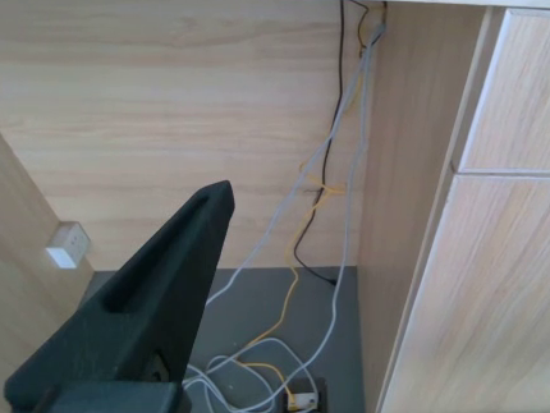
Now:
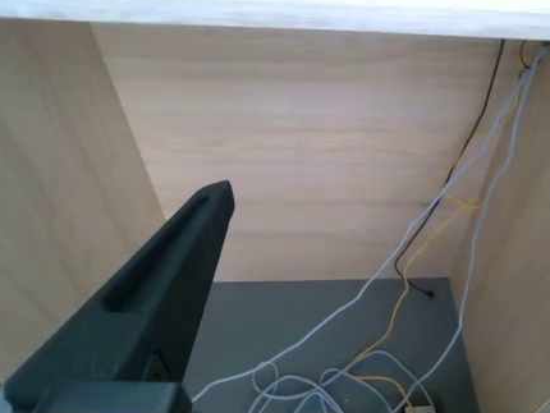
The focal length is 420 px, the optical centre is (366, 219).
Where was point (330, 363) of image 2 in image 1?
[220, 351]
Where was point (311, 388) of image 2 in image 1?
[195, 375]
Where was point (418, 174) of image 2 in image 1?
[293, 160]
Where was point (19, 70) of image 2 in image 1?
out of view
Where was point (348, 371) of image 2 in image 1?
[236, 358]
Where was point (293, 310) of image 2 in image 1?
hidden
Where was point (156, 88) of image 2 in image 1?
[3, 70]
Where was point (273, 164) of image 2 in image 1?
[143, 148]
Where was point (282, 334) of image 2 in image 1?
hidden
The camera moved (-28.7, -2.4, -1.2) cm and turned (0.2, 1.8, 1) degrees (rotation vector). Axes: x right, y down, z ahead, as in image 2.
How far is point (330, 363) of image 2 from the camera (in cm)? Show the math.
Match in image 1: (220, 351)
Lens distortion: small
With the camera's turn undone = (220, 351) rotated by (-0.2, -1.8, -1) degrees = (207, 357)
Shift in x = 207 - 330 = -123 px
Pixels from centre = 207 - 366 = -159 px
Depth = (focal length · move right - pixels from centre · move ahead) / shift = (420 · (-28.7) - (-159) · (-1.2)) / (-123) = (-12054 - 190.8) / (-123) = -12244.8 / (-123) = 99.6 cm
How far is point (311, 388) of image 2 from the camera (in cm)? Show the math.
Match in image 1: (195, 375)
Lens distortion: small
With the camera's turn undone = (195, 375) rotated by (-0.2, -1.8, -1) degrees = (182, 382)
Shift in x = 182 - 311 = -129 px
Pixels from centre = 182 - 366 = -184 px
Depth = (focal length · move right - pixels from centre · move ahead) / shift = (420 · (-28.7) - (-184) · (-1.2)) / (-129) = (-12054 - 220.8) / (-129) = -12274.8 / (-129) = 95.2 cm
